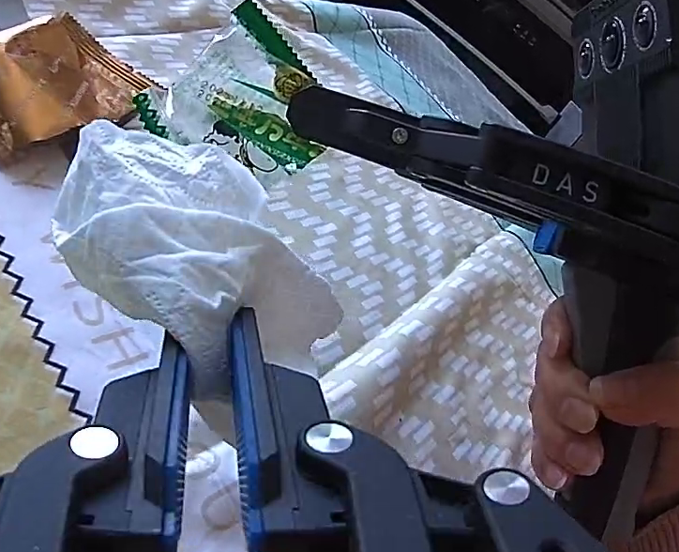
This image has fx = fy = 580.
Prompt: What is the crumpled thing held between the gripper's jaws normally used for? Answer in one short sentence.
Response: It looks like a tissue, which is normally used for wiping or blowing your nose.

Prompt: Could you estimate how far the point at column 389, row 51 is from the camera?
Response: Approximately 550 mm

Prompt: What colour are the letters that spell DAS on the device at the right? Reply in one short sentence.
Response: The letters are white.

Prompt: Tell me the distance from the camera to the point at column 279, row 189.
Response: Approximately 318 mm

Prompt: what depth is the crumpled white tissue seen at column 164, row 232 at
Response: Approximately 113 mm

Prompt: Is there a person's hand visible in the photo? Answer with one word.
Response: Yes

